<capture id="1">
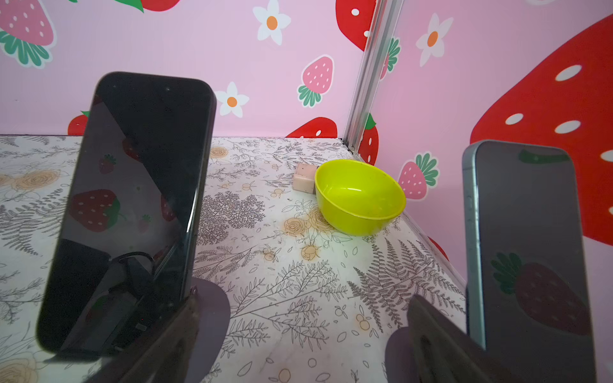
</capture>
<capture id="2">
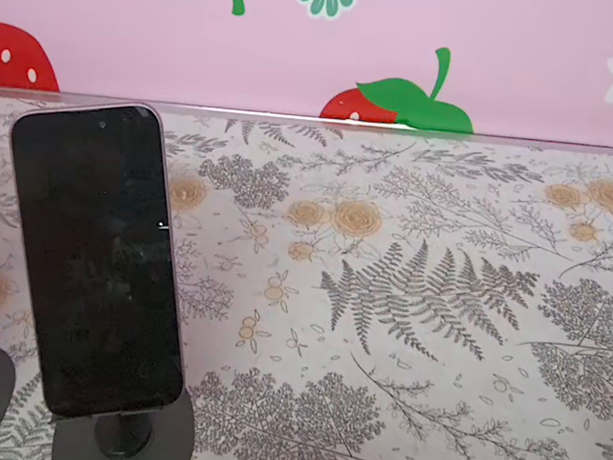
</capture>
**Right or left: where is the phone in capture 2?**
Left

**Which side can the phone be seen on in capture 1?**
Left

